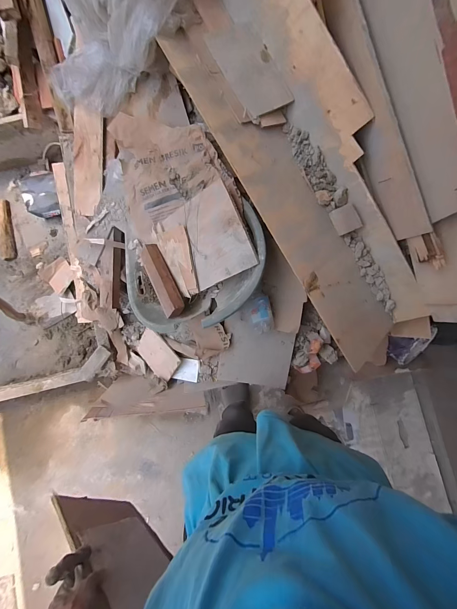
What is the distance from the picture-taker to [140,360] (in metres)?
1.168

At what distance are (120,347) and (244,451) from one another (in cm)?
83.2

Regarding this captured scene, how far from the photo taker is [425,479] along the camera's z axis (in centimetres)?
123.0

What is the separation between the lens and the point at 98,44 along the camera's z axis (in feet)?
2.670

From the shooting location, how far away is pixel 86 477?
1392 mm

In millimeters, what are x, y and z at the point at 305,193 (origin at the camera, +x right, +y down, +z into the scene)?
(218, -316, 763)

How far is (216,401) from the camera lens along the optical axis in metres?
1.286

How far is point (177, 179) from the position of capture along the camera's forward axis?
82.6 cm

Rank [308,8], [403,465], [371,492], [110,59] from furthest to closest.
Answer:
[403,465] → [110,59] → [308,8] → [371,492]

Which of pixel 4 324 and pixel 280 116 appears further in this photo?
pixel 4 324

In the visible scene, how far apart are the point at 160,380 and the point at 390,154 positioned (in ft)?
3.373

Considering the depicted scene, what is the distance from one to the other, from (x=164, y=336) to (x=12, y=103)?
4.050 ft

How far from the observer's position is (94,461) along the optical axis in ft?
4.632

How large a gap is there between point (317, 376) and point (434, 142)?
940 mm

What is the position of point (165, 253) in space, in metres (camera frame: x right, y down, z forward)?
(-0.198, -0.163, 0.866)

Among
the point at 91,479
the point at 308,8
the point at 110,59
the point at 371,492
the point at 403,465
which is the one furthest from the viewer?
the point at 91,479

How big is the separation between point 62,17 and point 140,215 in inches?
33.17

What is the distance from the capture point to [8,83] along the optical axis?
3.849 feet

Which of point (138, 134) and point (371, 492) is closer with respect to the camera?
point (371, 492)

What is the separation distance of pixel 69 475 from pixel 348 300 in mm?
1564

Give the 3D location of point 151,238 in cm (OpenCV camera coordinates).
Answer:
(-24.9, -21.6, 89.4)

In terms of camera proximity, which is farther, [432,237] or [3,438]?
[3,438]

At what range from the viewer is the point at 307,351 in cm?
98.4
